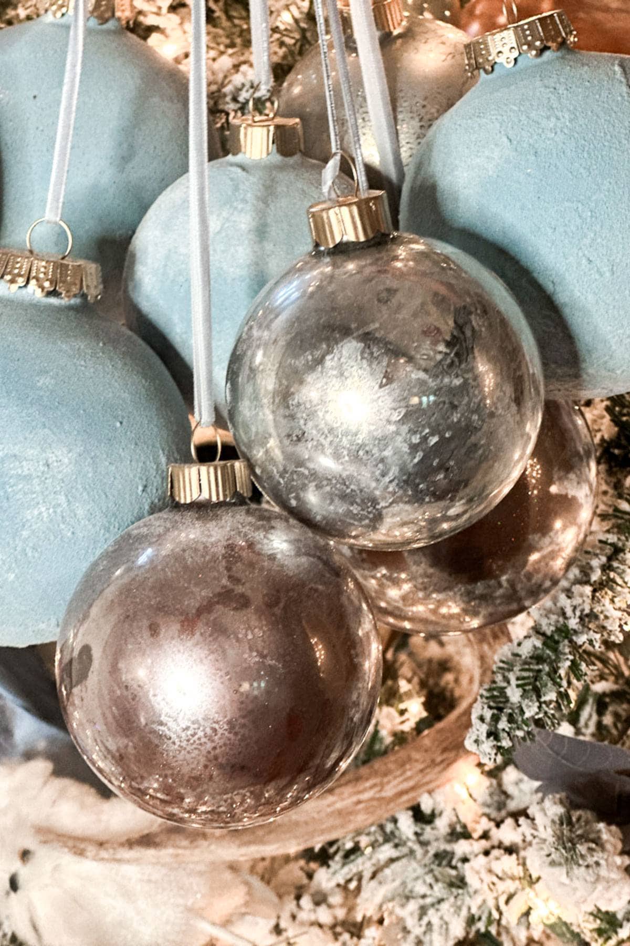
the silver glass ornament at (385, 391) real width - 6.4 cm
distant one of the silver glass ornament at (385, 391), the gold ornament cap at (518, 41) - the gold ornament cap
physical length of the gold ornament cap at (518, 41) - 2.6 cm
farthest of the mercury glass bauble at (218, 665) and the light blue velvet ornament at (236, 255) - the light blue velvet ornament
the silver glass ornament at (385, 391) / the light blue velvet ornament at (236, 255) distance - 7.2 cm
